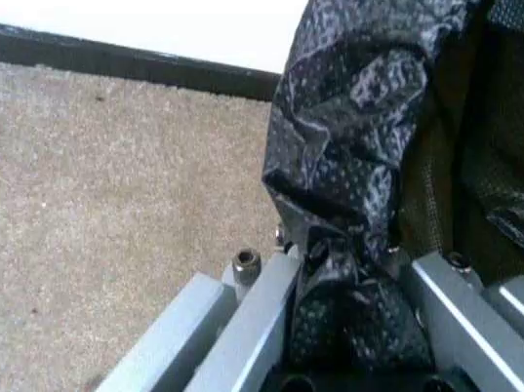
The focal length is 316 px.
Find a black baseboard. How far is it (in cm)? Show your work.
Pixel: (128, 59)
Opposite edges: (130, 78), (135, 49)
Size in pixels = √((135 − 130)² + (78 − 49)²) = 29 px
Actual size ≈ 4.1 cm
Distance = focal length × actual size / size in pixels = 316 × 4.1 / 29 = 44.7 cm
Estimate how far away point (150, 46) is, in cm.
44.1
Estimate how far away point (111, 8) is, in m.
0.387
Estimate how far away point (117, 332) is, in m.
0.369
